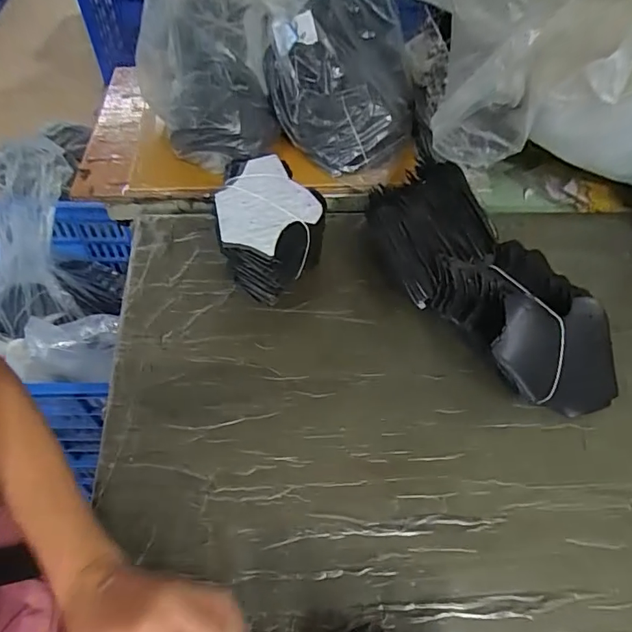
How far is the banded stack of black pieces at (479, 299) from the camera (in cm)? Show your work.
Opposite edges: (382, 188), (608, 406)
Actual size ≈ 33.0 cm
Size in the image = √((608 − 382)² + (406 − 188)²) = 314 px
Focal length ≈ 460 px
Depth = focal length × actual size ÷ size in the image = 460 × 33.0 ÷ 314 = 48.3 cm
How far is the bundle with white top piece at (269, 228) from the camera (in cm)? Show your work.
Opposite edges: (318, 193), (234, 280)
Actual size ≈ 13.1 cm
Size in the image = √((318 − 234)² + (280 − 193)²) = 121 px
Depth = focal length × actual size ÷ size in the image = 460 × 13.1 ÷ 121 = 49.8 cm
